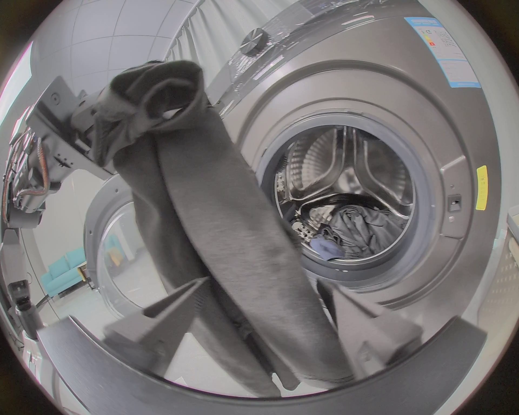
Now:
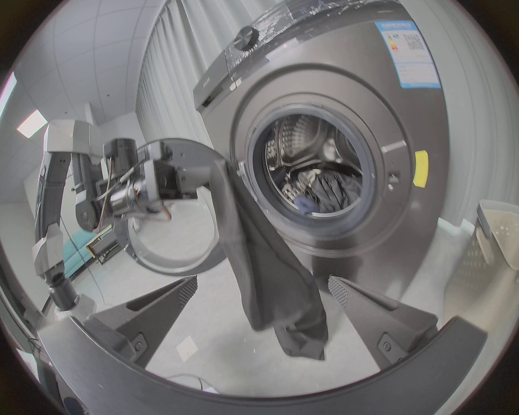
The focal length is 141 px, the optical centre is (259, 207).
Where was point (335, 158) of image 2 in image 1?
[353, 189]
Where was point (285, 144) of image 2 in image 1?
[293, 178]
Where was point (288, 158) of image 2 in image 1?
[297, 192]
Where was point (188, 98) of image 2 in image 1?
hidden
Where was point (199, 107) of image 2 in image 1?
hidden
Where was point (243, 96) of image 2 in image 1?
[251, 109]
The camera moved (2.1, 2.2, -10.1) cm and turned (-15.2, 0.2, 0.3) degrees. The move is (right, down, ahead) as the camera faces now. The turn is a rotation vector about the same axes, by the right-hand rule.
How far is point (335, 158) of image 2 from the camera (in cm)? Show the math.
Match in image 1: (353, 189)
Lens distortion: too large to triangulate
Estimated depth ≈ 48.5 cm
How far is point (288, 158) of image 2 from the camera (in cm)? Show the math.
Match in image 1: (297, 192)
Lens distortion: small
Corrected for the turn = (297, 192) rotated by (15.2, -0.2, -0.3) degrees = (299, 152)
Parallax in x = 299 - 288 = 11 px
Pixels from centre = 299 - 259 = 40 px
Depth = (focal length · move right - pixels from centre · move ahead) / parallax = (141 · 2.1 - 40 · (-10.1)) / 11 = (296.1 - (-404)) / 11 = 700.1 / 11 = 63.6 cm
